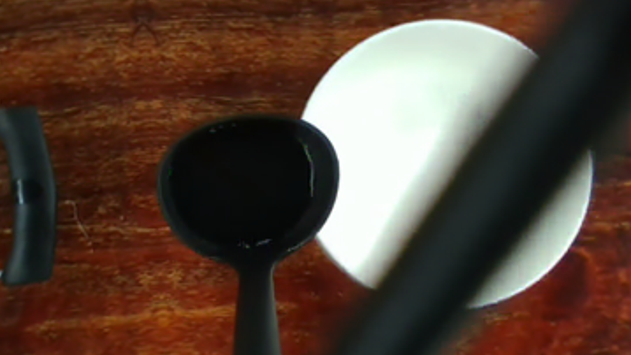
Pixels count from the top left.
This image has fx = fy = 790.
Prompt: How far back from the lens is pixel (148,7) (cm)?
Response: 58.5

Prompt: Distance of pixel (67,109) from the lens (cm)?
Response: 56.9

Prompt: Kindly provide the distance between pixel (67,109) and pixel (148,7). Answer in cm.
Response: 9.6

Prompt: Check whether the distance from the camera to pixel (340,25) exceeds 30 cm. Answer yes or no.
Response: yes

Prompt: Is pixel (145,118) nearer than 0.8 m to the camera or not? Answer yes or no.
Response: yes

